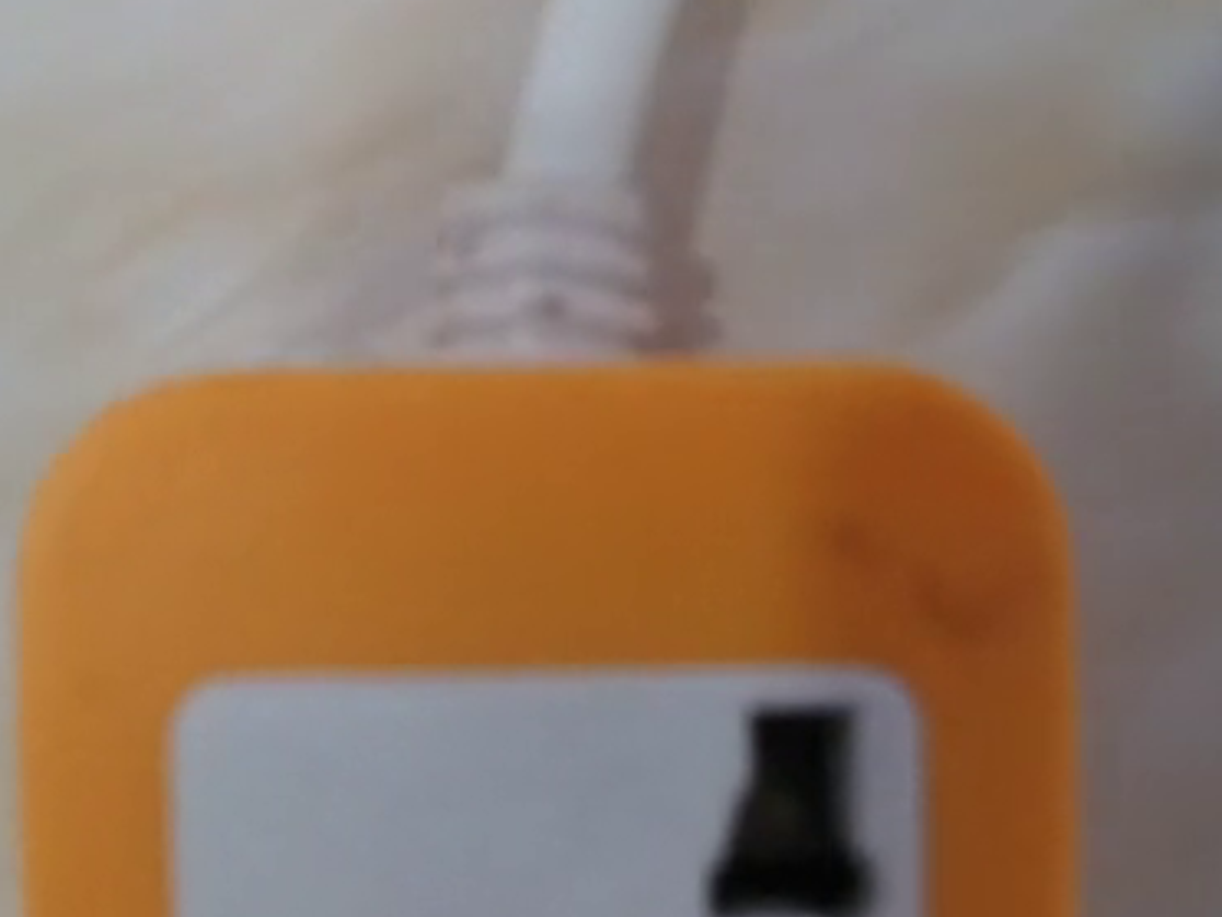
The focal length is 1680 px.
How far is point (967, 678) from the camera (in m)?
0.079
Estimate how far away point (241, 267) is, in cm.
11.3
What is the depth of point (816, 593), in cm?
7.8
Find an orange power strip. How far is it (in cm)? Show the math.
Location: (543, 540)
Edge pixels: (24, 828), (1075, 828)
Size in the image = 1075 − 24 = 1051 px
True size ≈ 5.2 cm
Distance from the camera = focal length × true size ÷ size in the image = 1680 × 5.2 ÷ 1051 = 8.3 cm
